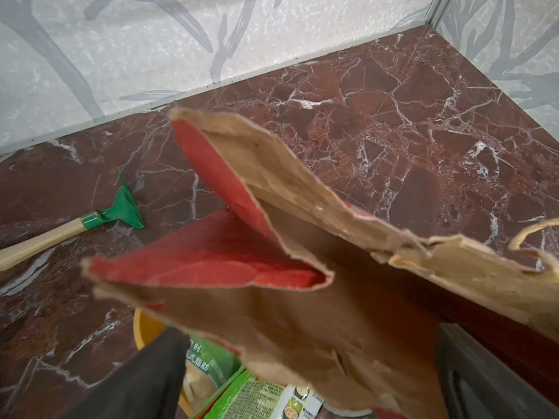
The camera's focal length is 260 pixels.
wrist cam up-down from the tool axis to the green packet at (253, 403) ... 14.3 cm down
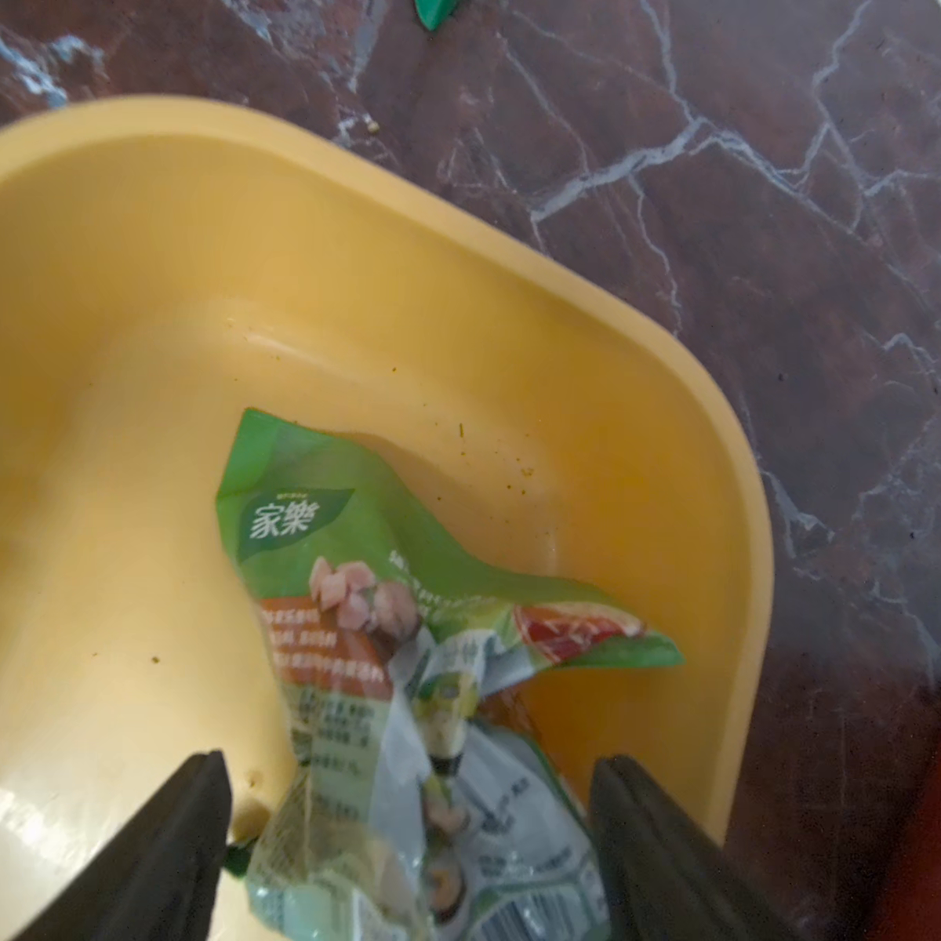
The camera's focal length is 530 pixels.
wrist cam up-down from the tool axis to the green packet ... 0.2 cm down
